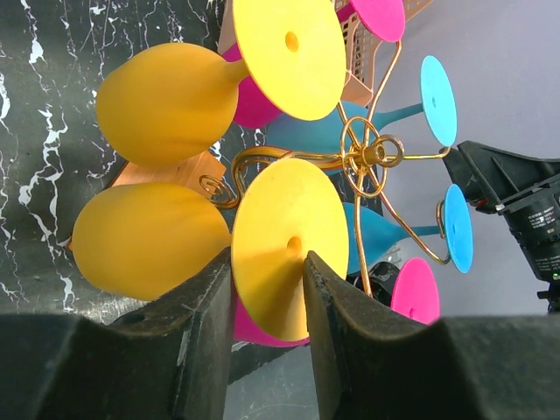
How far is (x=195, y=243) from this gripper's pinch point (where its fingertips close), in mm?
74

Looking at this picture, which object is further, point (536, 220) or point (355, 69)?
point (355, 69)

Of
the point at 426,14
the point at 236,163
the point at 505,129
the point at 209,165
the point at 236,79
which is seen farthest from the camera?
the point at 426,14

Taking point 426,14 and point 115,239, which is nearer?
point 115,239

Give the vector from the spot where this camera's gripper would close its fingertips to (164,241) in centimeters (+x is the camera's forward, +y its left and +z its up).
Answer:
(5.9, 6.5, 0.2)

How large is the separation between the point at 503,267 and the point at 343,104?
0.620 m

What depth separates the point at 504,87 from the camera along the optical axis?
69.2 cm

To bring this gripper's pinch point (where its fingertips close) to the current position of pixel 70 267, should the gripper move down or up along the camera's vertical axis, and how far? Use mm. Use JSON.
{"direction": "down", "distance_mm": 43}

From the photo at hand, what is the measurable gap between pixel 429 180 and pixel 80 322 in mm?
885

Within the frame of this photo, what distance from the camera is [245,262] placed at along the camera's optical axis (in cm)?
12.3

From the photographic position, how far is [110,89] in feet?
0.728

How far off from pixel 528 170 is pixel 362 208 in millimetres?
203

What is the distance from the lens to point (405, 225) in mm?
262

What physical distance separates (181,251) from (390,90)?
0.818 meters

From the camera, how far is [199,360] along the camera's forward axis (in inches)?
2.78

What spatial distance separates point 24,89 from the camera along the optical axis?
0.367 meters

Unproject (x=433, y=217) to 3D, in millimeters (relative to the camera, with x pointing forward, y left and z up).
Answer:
(823, -385, -12)

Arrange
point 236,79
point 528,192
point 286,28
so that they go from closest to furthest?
point 286,28, point 236,79, point 528,192

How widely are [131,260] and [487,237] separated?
773mm

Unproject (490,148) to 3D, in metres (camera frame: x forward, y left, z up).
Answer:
(0.383, -0.245, 0.072)

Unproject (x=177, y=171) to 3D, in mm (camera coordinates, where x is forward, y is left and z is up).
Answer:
(462, 130, 54)

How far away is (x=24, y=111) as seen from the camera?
14.37 inches

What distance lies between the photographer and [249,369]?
1.784 ft

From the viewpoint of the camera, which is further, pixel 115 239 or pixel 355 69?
pixel 355 69

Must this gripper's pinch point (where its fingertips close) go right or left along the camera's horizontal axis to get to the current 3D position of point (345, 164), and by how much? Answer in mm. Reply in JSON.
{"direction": "right", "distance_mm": 48}

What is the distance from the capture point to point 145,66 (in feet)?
0.664

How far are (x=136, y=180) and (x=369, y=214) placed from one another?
11.01 inches
